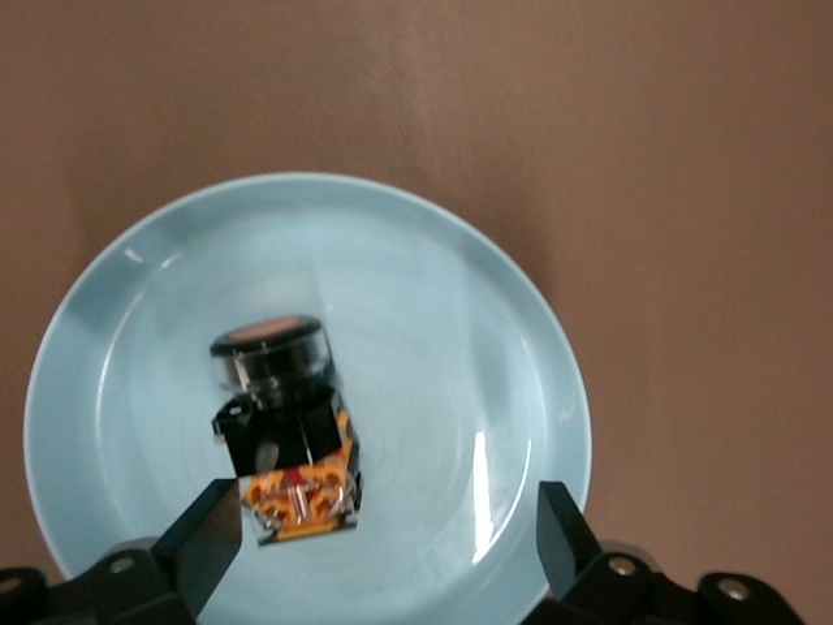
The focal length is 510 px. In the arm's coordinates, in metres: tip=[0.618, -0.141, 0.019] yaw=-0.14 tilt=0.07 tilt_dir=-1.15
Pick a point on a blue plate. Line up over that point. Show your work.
Blue plate: at (464, 391)
Going straight down, the gripper lands at: (390, 479)
Gap right in the image ≈ 0.028 m
Gap up in the image ≈ 0.034 m
Image right, in the arm's axes = (cos(yaw), sin(yaw)) = (cos(-0.14), sin(-0.14)) = (0.990, -0.140)
Image up, in the arm's axes = (-sin(yaw), cos(yaw)) = (0.140, 0.990)
Move = gap right × image right + gap up × image up = 0.028 × (0.990, -0.140) + 0.034 × (0.140, 0.990) = (0.032, 0.030) m
Goal = tip + move = (0.618, -0.141) + (0.032, 0.030) = (0.650, -0.111) m
Length of the move = √(0.032² + 0.030²) = 0.044 m
Lined up to begin with (within 0.02 m)? 0.044 ≥ 0.02, so no
